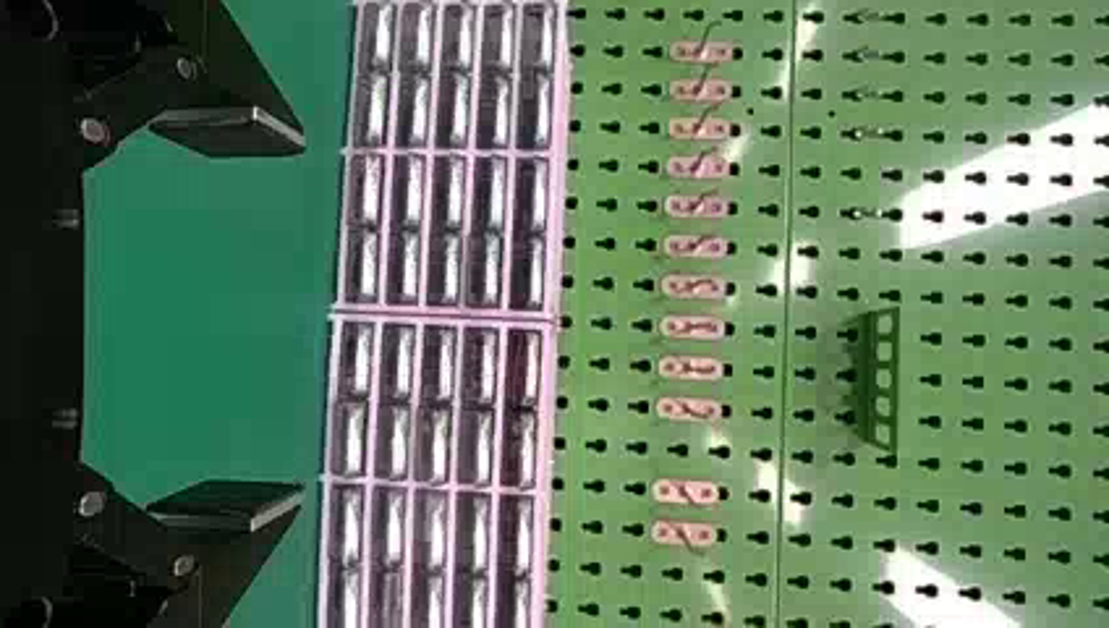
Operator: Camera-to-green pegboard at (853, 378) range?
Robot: The green pegboard at (853, 378) sits about 689 mm away.
